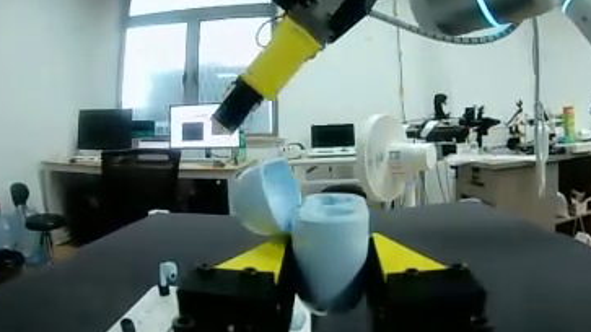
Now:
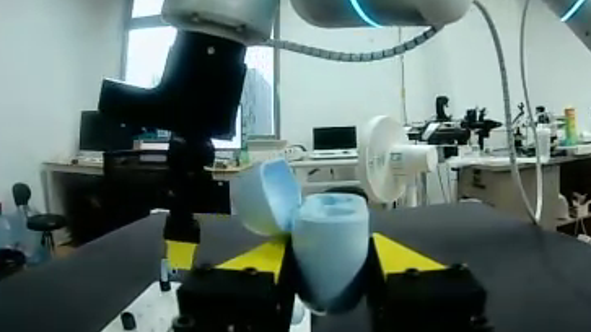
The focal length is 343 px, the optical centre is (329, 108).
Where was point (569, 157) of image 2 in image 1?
[567, 154]
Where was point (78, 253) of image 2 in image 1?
[78, 254]
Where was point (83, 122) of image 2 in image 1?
[81, 121]
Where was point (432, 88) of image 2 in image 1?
[430, 86]
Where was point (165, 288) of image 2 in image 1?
[164, 293]
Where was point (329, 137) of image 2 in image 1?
[327, 135]
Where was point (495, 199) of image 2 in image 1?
[494, 198]
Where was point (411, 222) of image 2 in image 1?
[410, 221]
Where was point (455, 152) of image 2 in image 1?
[453, 149]
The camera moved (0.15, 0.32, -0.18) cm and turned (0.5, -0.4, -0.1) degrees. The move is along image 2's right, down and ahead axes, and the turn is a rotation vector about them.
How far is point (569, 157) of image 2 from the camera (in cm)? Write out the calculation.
Match in image 1: (567, 154)
Lens distortion: too large to triangulate
Estimated depth ≈ 132.9 cm
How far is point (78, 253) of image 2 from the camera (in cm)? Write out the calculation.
Match in image 1: (78, 254)
Lens distortion: too large to triangulate
Estimated depth ≈ 33.6 cm
